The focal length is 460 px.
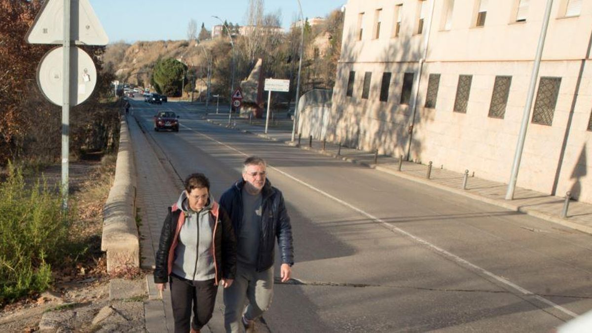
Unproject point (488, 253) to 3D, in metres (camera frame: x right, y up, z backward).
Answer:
(3.27, -1.48, -7.88)

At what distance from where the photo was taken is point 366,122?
2623cm

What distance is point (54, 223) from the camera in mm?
5359

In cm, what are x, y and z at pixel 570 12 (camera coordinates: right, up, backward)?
(861, 485, -1456)

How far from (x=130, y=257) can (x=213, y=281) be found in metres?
1.98

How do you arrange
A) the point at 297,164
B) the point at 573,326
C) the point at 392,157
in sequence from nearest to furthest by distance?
the point at 573,326 → the point at 297,164 → the point at 392,157

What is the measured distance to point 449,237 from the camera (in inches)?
346

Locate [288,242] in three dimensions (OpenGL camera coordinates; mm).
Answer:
(-66, -664, -4027)

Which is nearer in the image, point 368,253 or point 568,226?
point 368,253

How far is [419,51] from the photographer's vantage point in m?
21.8

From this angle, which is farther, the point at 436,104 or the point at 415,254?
the point at 436,104

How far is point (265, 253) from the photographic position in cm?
392

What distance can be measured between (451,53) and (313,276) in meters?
16.1

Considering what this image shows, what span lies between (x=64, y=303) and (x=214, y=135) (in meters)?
28.6

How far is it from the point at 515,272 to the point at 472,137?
39.2 feet

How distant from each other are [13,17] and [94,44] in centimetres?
1383

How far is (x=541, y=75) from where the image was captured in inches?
594

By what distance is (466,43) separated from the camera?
61.4 ft

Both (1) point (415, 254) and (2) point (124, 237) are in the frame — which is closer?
(2) point (124, 237)

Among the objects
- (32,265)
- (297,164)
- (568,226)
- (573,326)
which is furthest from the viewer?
(297,164)

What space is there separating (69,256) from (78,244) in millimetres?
321

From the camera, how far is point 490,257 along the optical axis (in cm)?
763

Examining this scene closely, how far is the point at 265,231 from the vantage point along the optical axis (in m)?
3.89
